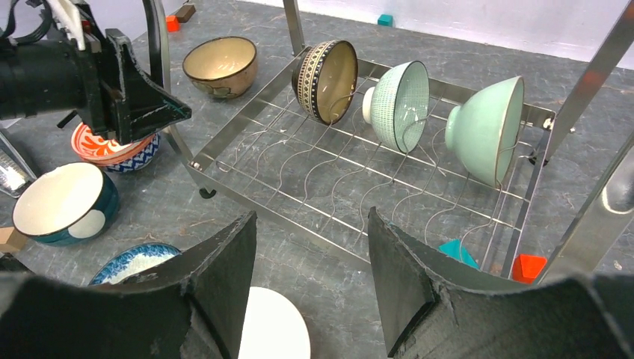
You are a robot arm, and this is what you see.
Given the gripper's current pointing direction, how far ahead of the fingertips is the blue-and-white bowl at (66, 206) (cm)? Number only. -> 15.5
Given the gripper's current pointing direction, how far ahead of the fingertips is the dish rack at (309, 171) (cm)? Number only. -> 22.2
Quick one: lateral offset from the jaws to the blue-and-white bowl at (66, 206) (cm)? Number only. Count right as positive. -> -32.1
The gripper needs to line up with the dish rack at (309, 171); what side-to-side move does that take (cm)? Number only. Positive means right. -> -0.8
